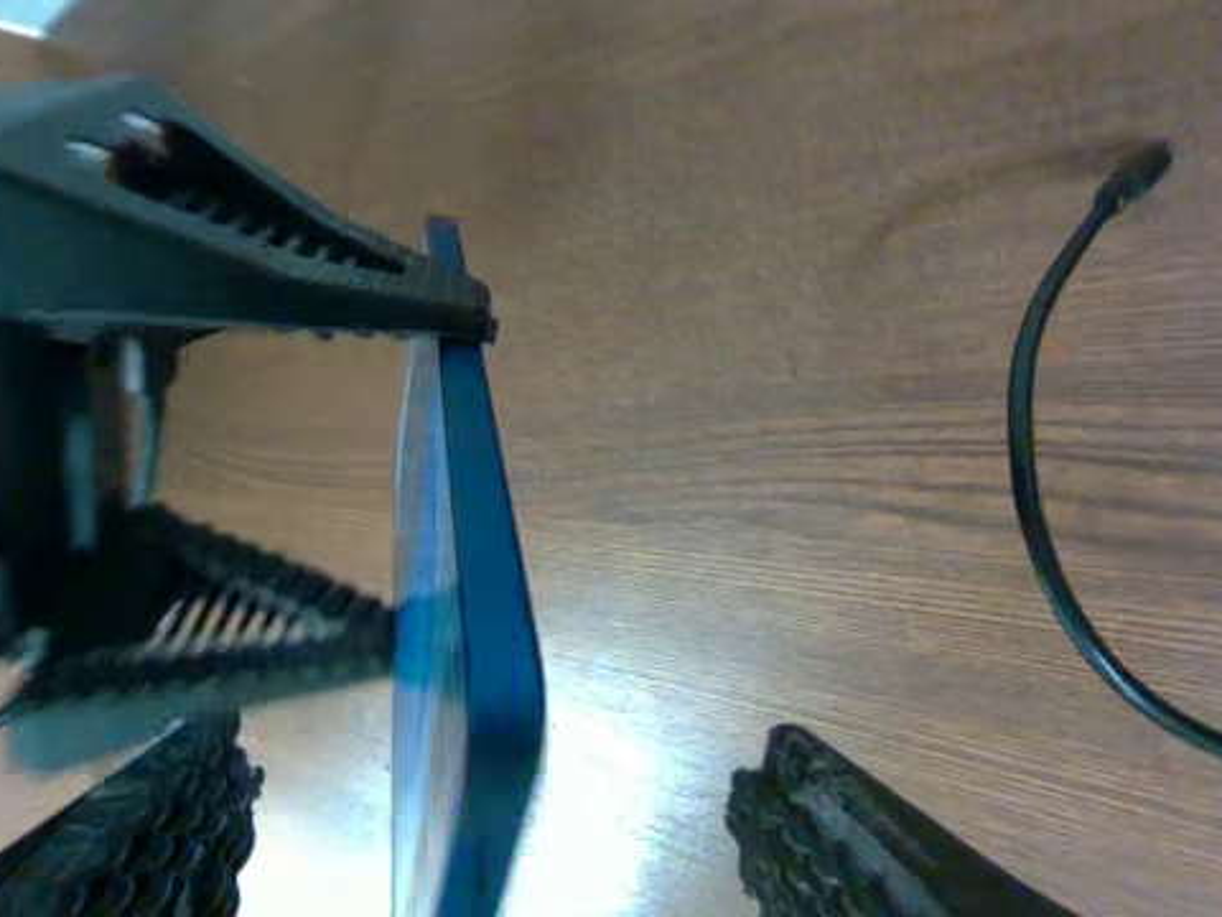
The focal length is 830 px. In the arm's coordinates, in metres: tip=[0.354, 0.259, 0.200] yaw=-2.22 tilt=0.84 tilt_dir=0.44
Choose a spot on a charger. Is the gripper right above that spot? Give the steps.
Charger: at (1027, 485)
Where the gripper would land: (502, 758)
Error right in the image: about 0.007 m
Error up in the image: about 0.018 m
Image right, in the arm's axes = (cos(yaw), sin(yaw)) = (cos(-2.22), sin(-2.22)) = (-0.605, -0.797)
Image up, in the arm's axes = (-sin(yaw), cos(yaw)) = (0.797, -0.605)
Move = error right * image right + error up * image up = 0.007 * (-0.605, -0.797) + 0.018 * (0.797, -0.605) = (0.010, -0.016) m
Goal = tip + move = (0.354, 0.259) + (0.010, -0.016) = (0.364, 0.243) m
Distance to move = sqrt(0.010^2 + (-0.016)^2) = 0.019 m
Lined up (within 0.02 m)? 0.019 < 0.02, so yes
